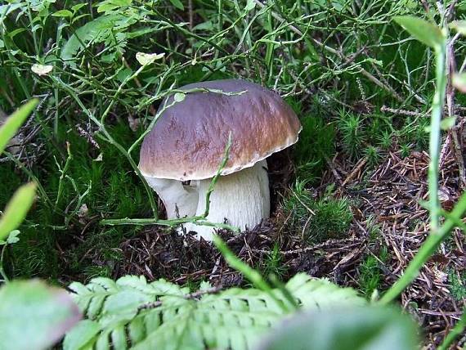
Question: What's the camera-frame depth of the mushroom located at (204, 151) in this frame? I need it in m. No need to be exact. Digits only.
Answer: 0.52

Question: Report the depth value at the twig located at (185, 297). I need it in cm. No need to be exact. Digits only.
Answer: 38

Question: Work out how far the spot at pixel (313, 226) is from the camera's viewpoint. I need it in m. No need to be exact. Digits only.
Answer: 0.54

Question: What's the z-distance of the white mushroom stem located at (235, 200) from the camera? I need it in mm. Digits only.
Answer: 580

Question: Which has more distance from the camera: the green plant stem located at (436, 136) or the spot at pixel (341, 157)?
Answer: spot at pixel (341, 157)

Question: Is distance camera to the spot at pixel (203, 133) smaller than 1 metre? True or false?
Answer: true

